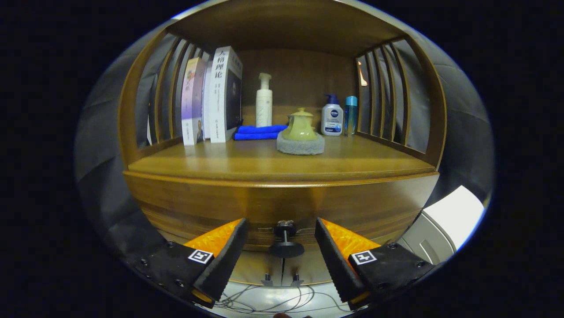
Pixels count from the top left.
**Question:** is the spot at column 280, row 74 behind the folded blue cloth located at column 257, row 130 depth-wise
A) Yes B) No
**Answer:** A

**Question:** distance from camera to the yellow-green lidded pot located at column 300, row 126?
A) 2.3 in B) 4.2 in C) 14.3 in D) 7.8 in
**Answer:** D

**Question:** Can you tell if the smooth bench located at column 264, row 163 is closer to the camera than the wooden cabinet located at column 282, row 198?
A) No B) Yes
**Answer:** A

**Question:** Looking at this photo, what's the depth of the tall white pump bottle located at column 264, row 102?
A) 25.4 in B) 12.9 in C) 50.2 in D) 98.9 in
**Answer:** B

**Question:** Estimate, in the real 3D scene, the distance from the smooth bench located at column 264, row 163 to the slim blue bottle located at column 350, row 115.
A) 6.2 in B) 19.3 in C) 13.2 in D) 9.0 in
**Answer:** C

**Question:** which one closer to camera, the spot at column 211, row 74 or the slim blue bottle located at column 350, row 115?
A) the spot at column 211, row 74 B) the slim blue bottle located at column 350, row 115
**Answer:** A

